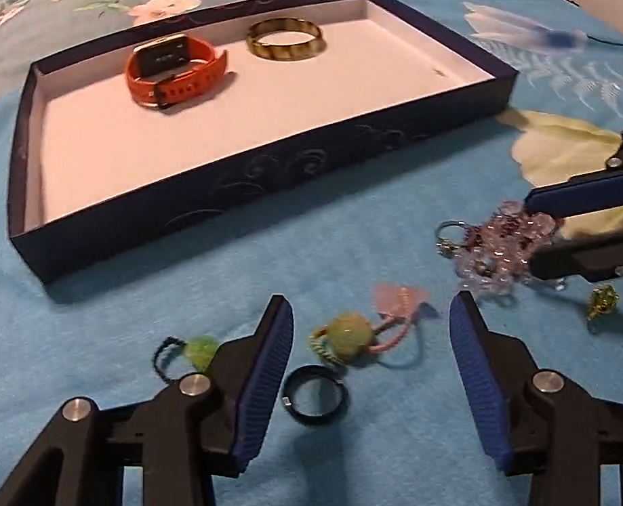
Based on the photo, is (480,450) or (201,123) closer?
(480,450)

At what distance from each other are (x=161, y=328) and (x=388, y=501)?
0.337ft

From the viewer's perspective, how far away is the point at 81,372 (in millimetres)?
140

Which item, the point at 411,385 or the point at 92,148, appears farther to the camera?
the point at 92,148

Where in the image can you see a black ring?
(316, 396)

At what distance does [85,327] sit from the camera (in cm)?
15.2

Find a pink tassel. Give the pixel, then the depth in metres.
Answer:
(356,330), 0.148 metres

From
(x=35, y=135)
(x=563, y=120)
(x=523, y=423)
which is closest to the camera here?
(x=523, y=423)

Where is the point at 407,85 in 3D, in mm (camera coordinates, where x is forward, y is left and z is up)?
(262, -64, 113)

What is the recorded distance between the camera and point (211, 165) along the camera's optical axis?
166 millimetres

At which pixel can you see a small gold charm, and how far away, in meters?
(601, 303), 0.154 meters

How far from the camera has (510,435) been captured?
0.066m

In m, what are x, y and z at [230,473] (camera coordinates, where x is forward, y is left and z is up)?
(0.071, 0.017, -0.043)

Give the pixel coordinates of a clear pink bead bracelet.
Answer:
(508,246)

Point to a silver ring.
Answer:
(451, 232)

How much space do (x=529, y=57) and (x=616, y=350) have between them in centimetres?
28.3

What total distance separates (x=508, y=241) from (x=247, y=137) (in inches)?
5.79

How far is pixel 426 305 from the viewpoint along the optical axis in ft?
0.536

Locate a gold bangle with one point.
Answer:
(286, 39)

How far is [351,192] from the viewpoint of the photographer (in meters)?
0.201

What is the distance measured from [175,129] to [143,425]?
19.0 cm

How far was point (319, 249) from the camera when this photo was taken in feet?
0.591

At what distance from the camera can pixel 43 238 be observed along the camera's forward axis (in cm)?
14.6
